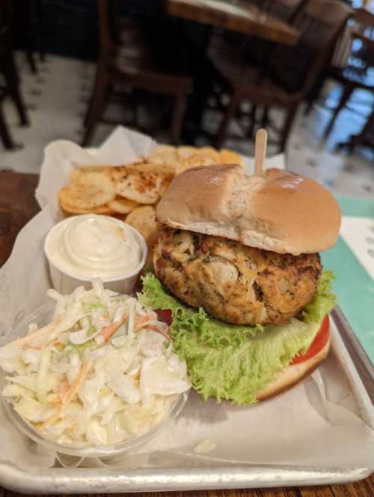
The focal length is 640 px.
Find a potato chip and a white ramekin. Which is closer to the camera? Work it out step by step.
Potato chip: pixel (88, 191), depth ≈ 46.8 cm
White ramekin: pixel (110, 284), depth ≈ 41.7 cm
Depths: 41.7 < 46.8
Answer: white ramekin
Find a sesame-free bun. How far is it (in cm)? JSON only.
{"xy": [253, 209], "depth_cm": 37.3}
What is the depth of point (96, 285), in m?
0.39
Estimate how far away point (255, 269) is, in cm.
38.1
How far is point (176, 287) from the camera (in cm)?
38.6
